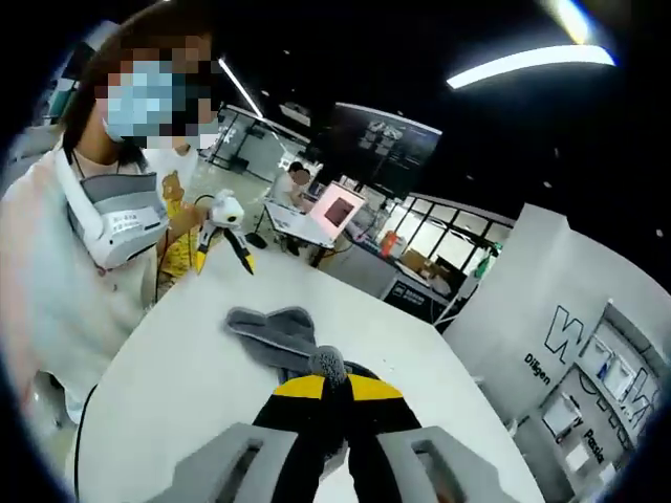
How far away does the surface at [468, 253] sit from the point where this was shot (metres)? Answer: 3.506
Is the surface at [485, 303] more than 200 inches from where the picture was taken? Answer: Nope.
